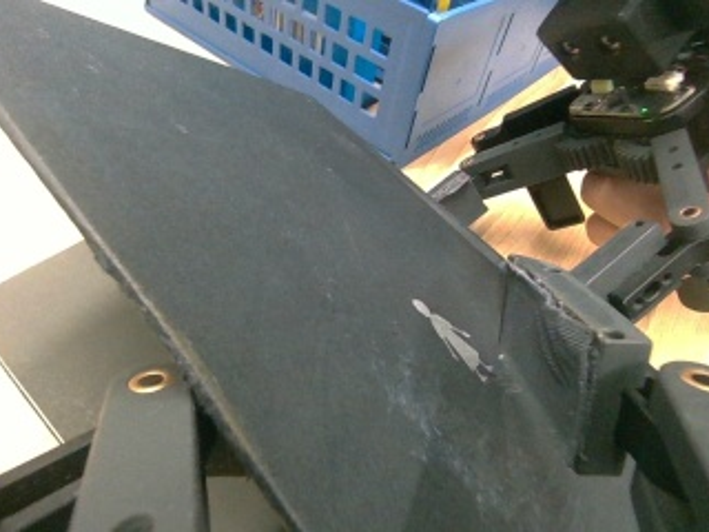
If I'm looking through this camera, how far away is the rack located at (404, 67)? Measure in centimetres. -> About 24.6 centimetres
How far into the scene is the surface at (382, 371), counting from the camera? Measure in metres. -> About 0.083 metres
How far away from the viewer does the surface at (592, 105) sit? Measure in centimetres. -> About 18.4 centimetres
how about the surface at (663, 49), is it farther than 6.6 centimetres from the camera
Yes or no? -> Yes
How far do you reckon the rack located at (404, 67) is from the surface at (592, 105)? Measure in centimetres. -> About 9.8 centimetres
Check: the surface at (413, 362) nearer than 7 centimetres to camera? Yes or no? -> No
